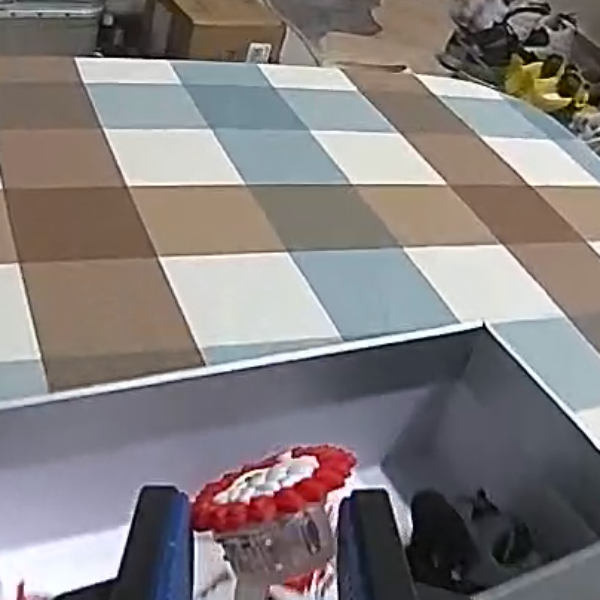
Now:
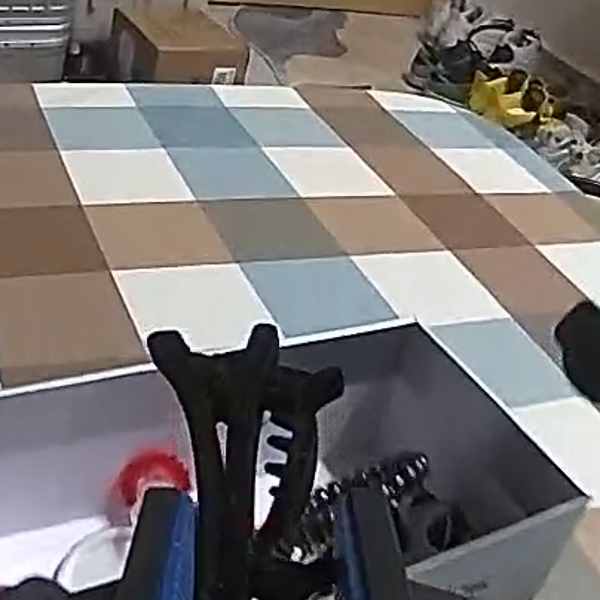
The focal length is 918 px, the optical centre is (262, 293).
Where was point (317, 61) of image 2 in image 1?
[352, 39]
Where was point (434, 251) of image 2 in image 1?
[488, 245]
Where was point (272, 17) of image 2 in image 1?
out of view
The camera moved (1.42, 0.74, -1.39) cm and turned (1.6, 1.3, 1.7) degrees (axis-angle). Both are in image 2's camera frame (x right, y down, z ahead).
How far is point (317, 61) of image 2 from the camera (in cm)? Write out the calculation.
Match in image 1: (352, 39)
Lens distortion: too large to triangulate
Estimated depth ≈ 203.4 cm
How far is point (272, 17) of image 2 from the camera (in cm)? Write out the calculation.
Match in image 1: out of view, so can't triangulate
Estimated depth ≈ 228.7 cm
